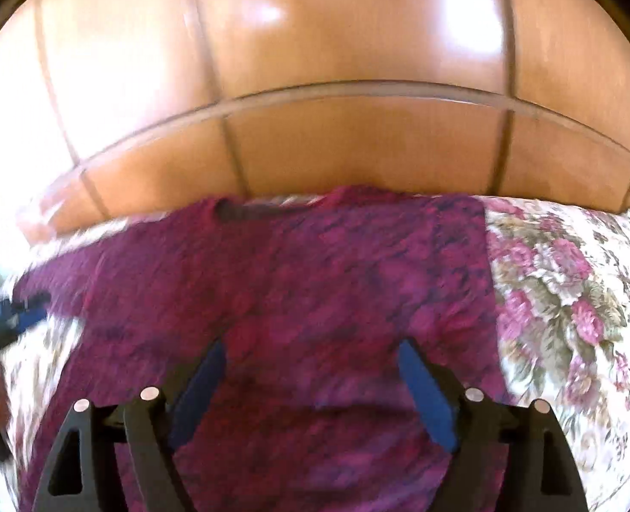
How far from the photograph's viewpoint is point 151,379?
148mm

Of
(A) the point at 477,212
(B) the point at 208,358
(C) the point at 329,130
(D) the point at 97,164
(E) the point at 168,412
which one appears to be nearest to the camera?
(E) the point at 168,412

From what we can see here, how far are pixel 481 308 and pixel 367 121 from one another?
25.9 centimetres

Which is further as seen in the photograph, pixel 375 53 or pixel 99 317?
pixel 375 53

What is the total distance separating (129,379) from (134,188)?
1.316 ft

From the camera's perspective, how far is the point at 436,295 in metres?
0.162

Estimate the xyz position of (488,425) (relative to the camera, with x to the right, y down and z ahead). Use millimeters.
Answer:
(49, 46, 50)

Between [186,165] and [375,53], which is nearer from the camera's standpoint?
[375,53]

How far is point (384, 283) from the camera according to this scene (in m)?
0.173

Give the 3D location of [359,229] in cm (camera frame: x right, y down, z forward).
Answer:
(3.4, -2.1, 20.1)

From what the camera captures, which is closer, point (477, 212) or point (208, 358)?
point (208, 358)

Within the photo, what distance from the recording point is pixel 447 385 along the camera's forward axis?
73 mm

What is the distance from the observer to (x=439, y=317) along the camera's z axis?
0.505 ft

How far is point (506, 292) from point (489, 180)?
222 millimetres

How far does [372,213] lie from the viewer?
210 millimetres

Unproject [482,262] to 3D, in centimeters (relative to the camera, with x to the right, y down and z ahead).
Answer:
(12.3, 0.3, 16.7)

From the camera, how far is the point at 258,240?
0.221m

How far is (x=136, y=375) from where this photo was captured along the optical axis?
0.151m

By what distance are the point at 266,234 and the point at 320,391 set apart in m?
0.136

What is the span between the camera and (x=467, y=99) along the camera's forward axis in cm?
25.1

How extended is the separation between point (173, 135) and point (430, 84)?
1.213 feet

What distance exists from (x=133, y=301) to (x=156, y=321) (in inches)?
1.84

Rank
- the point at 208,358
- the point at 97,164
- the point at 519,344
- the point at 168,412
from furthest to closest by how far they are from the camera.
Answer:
the point at 97,164 → the point at 519,344 → the point at 208,358 → the point at 168,412
